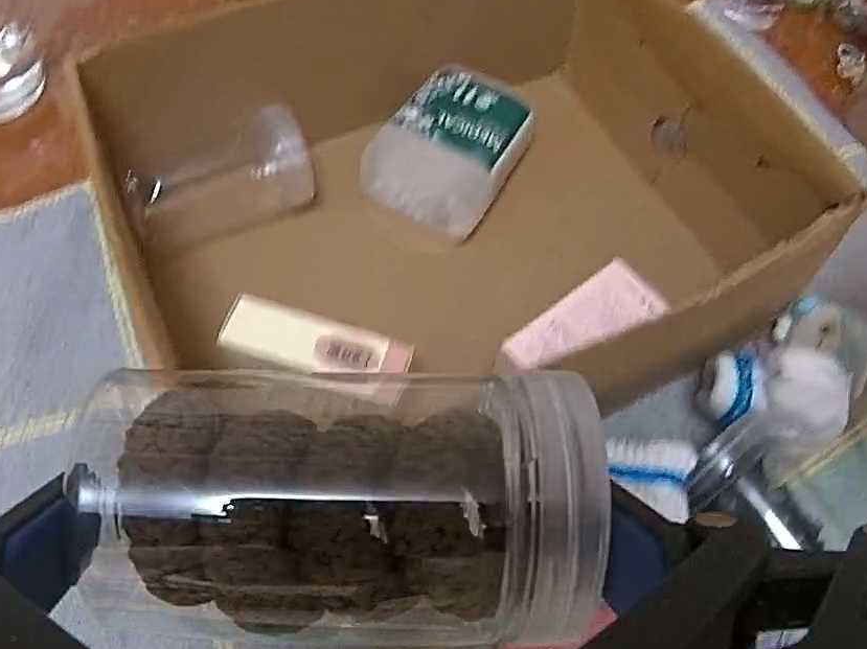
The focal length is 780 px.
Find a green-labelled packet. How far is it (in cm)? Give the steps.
Pixel: (455, 136)
Edge pixels: (393, 114), (504, 184)
Span in pixels = √((504 - 393)² + (184 - 114)²) = 131 px
Actual span ≈ 6.6 cm
Depth = focal length × actual span / span in pixels = 780 × 6.6 / 131 = 39.3 cm
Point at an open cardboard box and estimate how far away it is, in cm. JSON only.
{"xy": [744, 280], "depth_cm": 25.3}
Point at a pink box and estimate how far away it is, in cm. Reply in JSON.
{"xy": [587, 311], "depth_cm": 33.3}
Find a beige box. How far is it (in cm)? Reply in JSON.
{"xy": [315, 343], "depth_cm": 31.3}
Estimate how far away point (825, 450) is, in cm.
32.0
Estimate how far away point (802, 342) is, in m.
0.319
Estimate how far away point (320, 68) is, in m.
0.391
